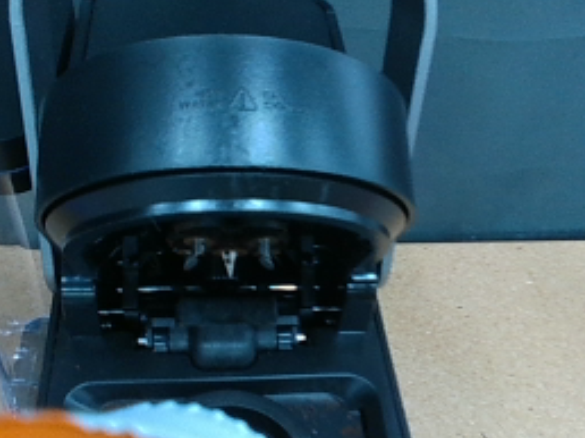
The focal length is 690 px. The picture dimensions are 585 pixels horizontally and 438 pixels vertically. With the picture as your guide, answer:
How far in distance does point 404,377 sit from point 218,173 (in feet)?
1.43

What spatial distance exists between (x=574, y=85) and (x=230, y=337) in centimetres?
47.5

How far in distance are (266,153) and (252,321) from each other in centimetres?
9.0

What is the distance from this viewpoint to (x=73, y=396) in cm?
22.2

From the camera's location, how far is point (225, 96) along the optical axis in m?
0.16

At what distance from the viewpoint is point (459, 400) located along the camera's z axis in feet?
1.79

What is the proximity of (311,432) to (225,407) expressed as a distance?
3.1cm

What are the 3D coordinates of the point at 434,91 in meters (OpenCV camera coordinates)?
(0.117, -0.105, 0.579)

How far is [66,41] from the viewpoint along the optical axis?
0.30 metres

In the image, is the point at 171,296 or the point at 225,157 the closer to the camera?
the point at 225,157

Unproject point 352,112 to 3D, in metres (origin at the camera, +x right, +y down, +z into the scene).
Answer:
(0.015, -0.026, 0.170)

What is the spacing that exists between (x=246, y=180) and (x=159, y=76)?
3.2 centimetres

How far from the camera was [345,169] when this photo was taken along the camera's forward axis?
164mm

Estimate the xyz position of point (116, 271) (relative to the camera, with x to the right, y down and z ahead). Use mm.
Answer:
(-63, 19, 248)

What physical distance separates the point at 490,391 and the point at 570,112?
0.830 feet

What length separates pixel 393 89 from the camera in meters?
0.19

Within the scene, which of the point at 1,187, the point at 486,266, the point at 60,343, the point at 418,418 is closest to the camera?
the point at 60,343

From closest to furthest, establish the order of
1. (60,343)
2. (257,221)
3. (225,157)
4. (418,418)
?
(225,157), (257,221), (60,343), (418,418)

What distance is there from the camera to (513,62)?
57.3 centimetres

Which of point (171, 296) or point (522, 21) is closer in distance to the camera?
point (171, 296)

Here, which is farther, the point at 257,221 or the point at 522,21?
the point at 522,21

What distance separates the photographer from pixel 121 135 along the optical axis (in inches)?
6.30

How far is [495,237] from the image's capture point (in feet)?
2.28
